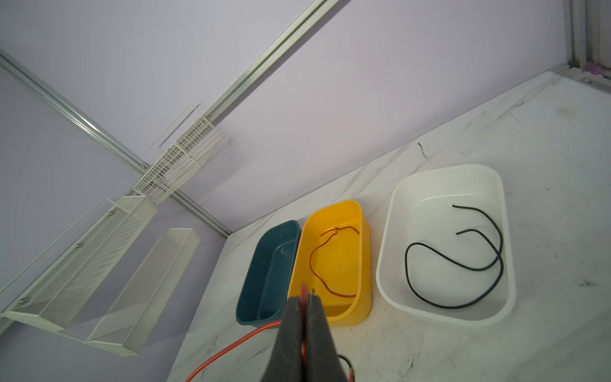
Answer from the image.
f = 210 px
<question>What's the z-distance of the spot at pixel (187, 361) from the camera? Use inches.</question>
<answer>About 23.8 in from the camera.</answer>
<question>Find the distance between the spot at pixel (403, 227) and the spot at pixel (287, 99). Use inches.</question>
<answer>Estimated: 16.8 in.</answer>
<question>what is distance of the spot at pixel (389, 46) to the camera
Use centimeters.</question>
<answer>Close to 49.3 cm.</answer>
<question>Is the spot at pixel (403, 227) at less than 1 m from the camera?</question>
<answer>yep</answer>
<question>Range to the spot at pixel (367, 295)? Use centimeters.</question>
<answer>The spot at pixel (367, 295) sits about 36.3 cm away.</answer>
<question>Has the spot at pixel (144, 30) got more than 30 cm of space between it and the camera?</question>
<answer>yep</answer>
